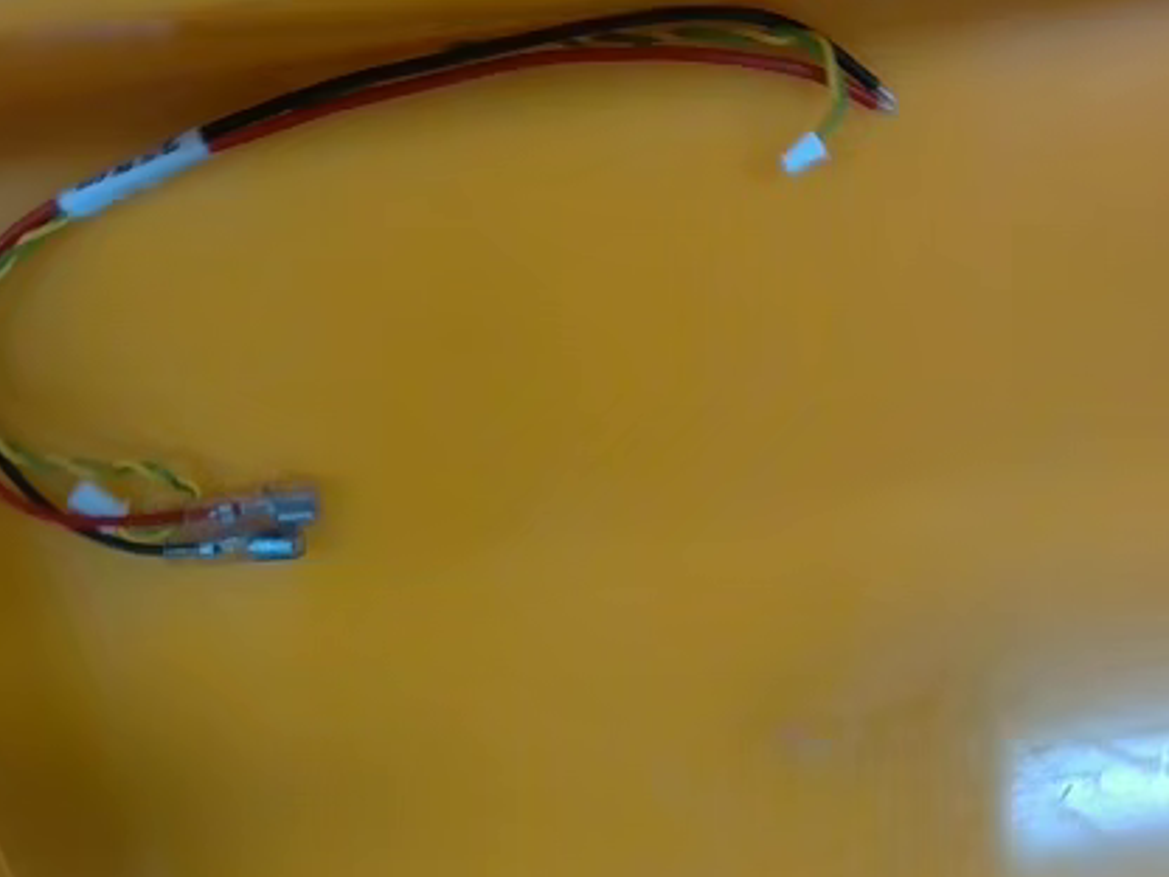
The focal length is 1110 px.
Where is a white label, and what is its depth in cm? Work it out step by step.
Location: (172, 156)
Endpoints: (63, 209), (202, 142)
Size in the image = sqrt((202 - 63)^2 + (209 - 142)^2) = 154 px
Real size ≈ 2.4 cm
Distance = focal length * real size / size in the image = 1110 * 2.4 / 154 = 17.3 cm
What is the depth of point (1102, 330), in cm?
17.9
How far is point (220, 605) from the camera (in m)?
0.195
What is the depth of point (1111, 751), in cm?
21.3
